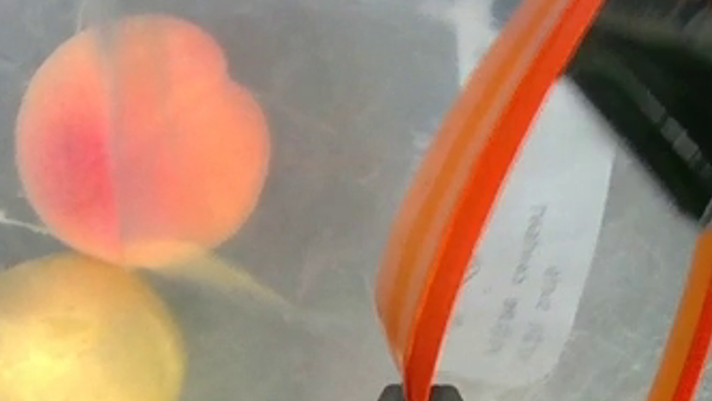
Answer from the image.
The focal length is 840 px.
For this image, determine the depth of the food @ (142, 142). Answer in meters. Approx. 0.320 m.
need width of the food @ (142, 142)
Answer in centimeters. Approx. 9.1 cm.
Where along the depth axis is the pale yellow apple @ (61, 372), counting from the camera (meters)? Approx. 0.312 m.
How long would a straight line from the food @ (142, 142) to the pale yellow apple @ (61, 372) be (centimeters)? Approx. 9.2 cm.
